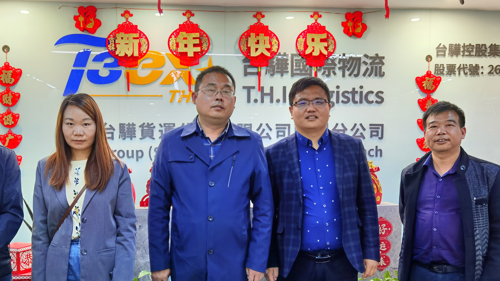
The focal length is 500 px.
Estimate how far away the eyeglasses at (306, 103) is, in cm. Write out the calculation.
Opposite edges: (292, 105), (327, 100)
Physical size ≈ 16.5 cm
Apparent size = √((327 - 292)² + (105 - 100)²) = 35 px
Distance = focal length × physical size / apparent size = 500 × 16.5 / 35 = 235.7 cm
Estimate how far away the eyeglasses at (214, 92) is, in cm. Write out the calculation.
Opposite edges: (198, 91), (234, 93)
Physical size ≈ 16.8 cm
Apparent size = √((234 - 198)² + (93 - 91)²) = 36 px
Distance = focal length × physical size / apparent size = 500 × 16.8 / 36 = 233.3 cm
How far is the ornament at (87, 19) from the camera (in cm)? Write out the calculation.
Opposite edges: (92, 5), (92, 34)
Physical size ≈ 25.2 cm
Apparent size = 34 - 5 = 29 px
Distance = focal length × physical size / apparent size = 500 × 25.2 / 29 = 434.5 cm
